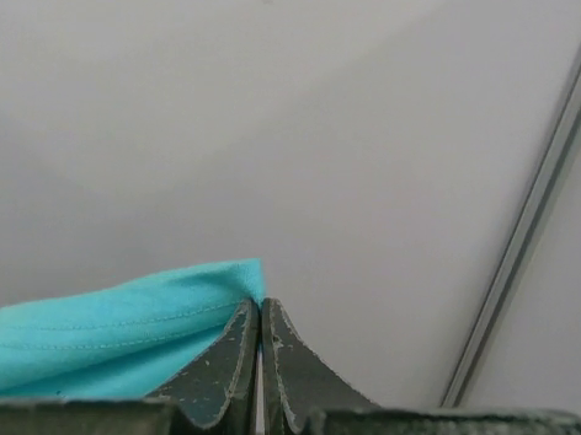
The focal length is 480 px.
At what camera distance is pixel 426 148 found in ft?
2.106

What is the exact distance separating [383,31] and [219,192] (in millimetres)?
294

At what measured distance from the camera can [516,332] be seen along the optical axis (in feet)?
2.340

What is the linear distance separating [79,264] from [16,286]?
4.92 inches

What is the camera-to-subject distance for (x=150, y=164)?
664 millimetres

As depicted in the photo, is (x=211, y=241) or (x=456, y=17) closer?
(x=456, y=17)

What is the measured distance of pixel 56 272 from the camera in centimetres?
74.2

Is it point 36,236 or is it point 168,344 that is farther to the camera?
point 36,236

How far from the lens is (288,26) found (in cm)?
58.9

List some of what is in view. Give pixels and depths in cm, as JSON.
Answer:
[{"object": "cloth", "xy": [64, 331], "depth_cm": 17.0}]

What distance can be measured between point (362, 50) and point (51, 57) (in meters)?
0.393

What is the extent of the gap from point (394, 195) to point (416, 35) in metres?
0.205

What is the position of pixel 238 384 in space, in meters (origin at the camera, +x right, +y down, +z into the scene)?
(-0.009, 0.029, 0.082)

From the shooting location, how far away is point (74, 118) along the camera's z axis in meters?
0.643

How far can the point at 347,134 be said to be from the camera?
2.093 feet

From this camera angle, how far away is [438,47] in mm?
593

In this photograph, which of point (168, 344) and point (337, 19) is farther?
point (337, 19)

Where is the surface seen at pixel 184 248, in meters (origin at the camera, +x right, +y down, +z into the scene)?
(-0.160, 0.047, 0.716)
